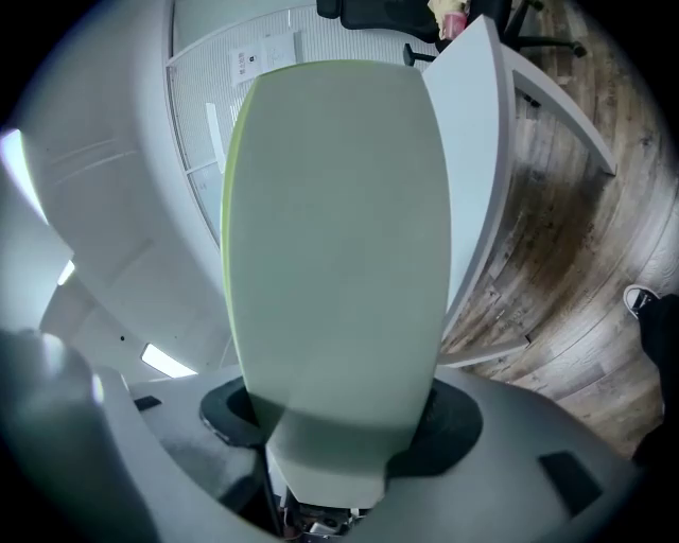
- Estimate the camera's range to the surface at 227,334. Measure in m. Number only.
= 2.687
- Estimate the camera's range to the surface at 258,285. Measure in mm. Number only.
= 56
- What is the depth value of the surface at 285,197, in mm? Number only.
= 53
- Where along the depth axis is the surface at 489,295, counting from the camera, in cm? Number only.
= 72.3
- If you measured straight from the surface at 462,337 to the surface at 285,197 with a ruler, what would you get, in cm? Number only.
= 136.4
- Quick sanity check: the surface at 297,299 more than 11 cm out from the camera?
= no
